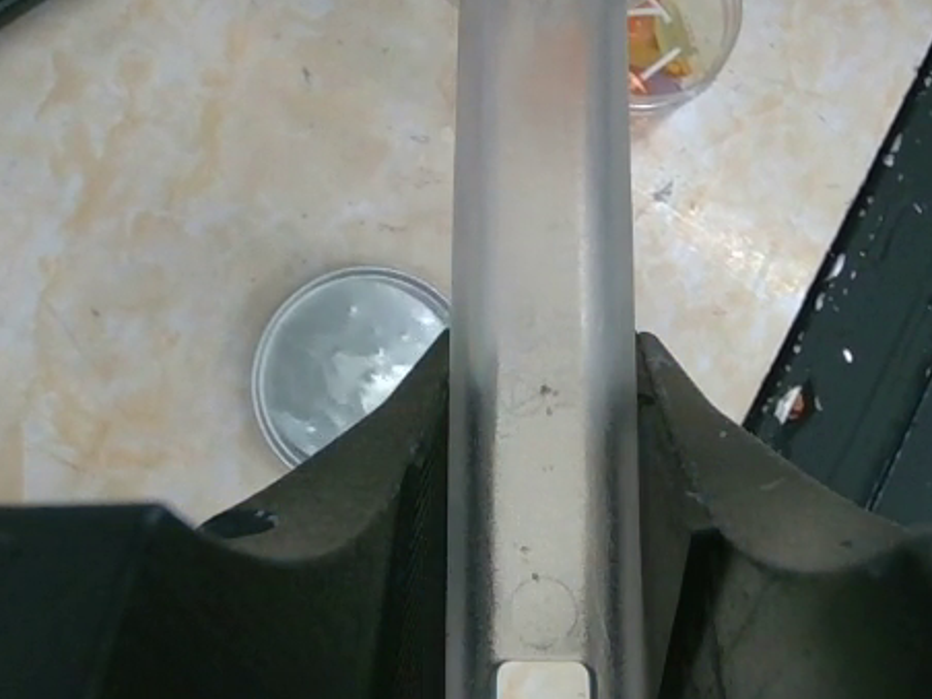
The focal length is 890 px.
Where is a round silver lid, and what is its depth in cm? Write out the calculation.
Pixel: (351, 333)
Opposite edges: (255, 414), (421, 281)
Apparent size = √((421 - 255)² + (414 - 281)²) = 213 px
Real size ≈ 8.1 cm
Distance from the camera = focal length · real size / apparent size = 890 · 8.1 / 213 = 33.8 cm
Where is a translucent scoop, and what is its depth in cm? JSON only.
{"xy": [545, 446], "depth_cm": 11.5}
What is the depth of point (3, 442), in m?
0.320
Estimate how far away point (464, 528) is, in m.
0.112
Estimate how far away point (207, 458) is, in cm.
33.4
